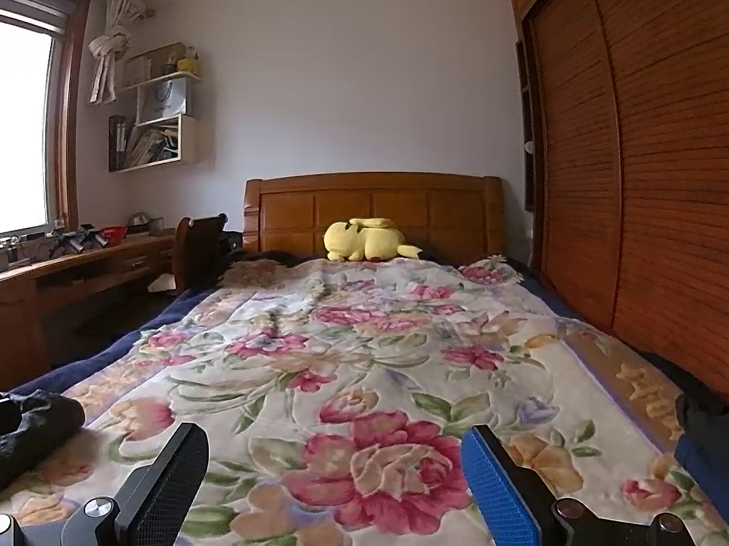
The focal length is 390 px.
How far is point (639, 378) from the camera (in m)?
0.61
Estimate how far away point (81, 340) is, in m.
1.41
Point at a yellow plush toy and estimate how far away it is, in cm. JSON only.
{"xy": [360, 238], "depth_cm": 179.8}
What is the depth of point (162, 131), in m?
1.86
